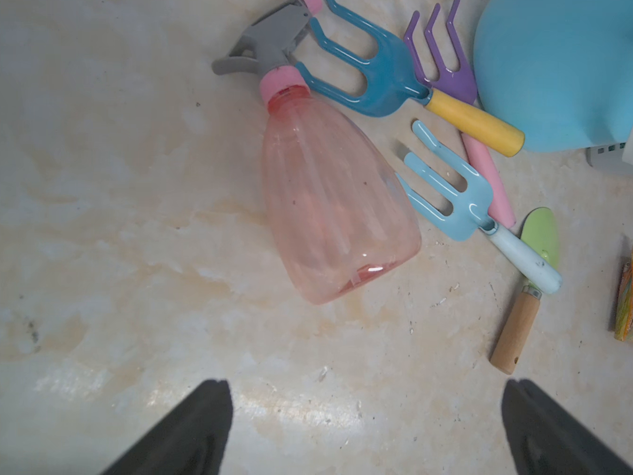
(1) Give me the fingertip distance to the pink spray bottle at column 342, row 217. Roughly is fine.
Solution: Roughly 3in
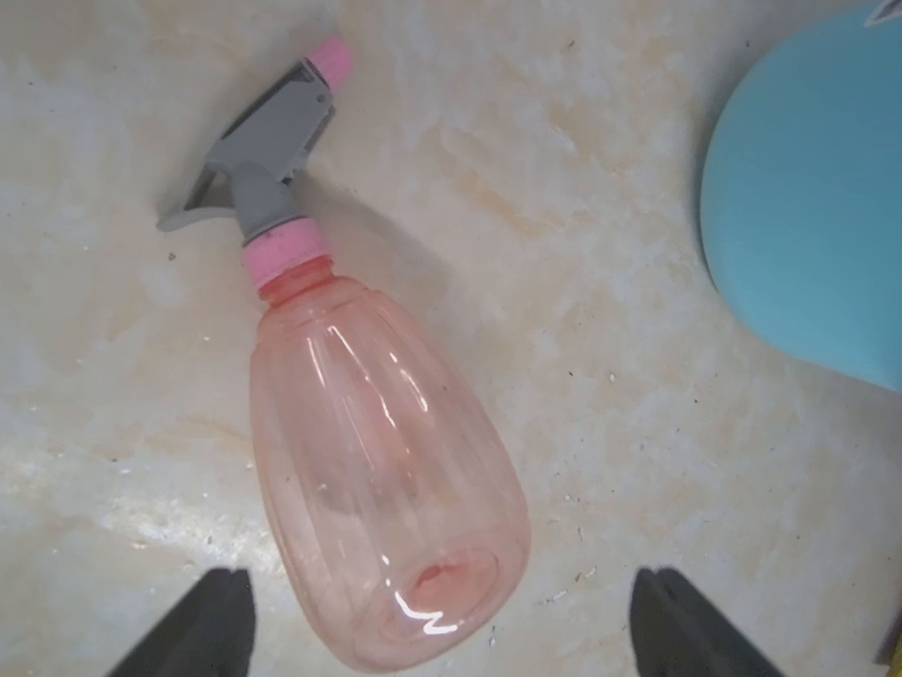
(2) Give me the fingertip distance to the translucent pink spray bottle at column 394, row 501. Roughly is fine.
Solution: Roughly 3in
